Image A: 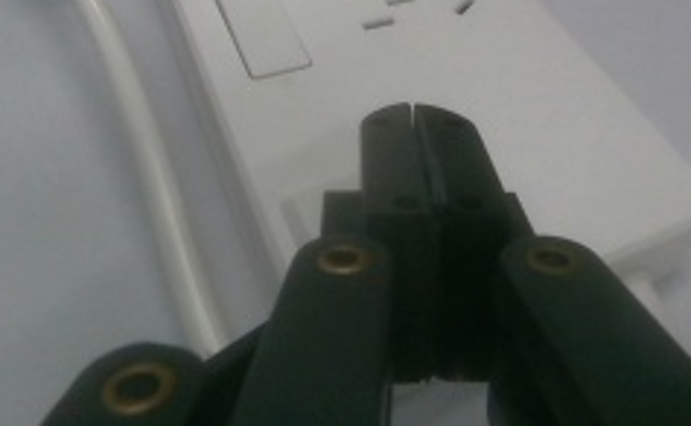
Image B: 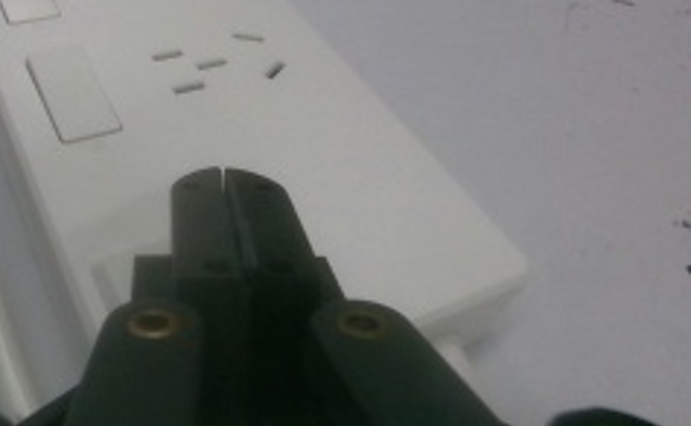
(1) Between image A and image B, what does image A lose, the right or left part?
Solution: right
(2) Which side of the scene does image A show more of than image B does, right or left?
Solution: left
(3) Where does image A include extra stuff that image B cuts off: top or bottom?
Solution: bottom
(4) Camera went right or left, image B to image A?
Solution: left
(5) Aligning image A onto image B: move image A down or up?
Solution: down
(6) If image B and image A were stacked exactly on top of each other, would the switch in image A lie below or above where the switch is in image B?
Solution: above
